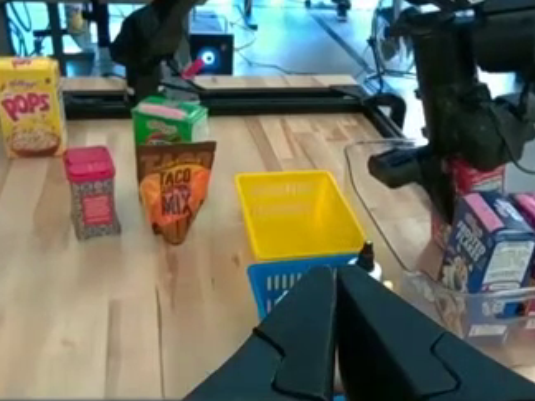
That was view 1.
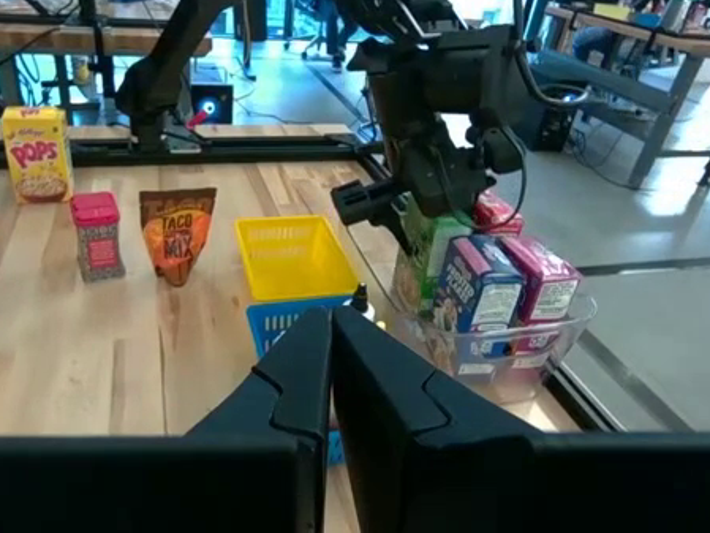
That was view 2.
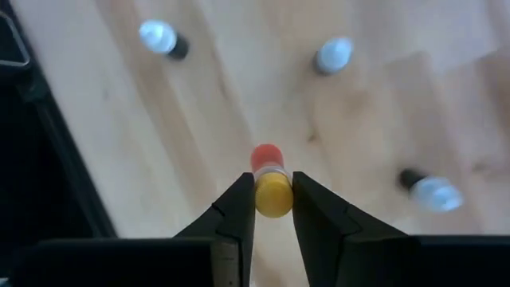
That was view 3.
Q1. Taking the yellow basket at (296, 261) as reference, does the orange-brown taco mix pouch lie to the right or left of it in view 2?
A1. left

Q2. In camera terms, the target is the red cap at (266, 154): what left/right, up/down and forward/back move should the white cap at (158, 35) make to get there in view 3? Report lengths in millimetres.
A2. right 65 millimetres, then down 71 millimetres, then forward 2 millimetres

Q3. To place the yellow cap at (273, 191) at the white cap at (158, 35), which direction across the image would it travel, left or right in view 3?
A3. left

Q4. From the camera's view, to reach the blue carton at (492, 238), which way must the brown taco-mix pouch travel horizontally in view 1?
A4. right

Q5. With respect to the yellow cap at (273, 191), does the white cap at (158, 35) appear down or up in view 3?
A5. up

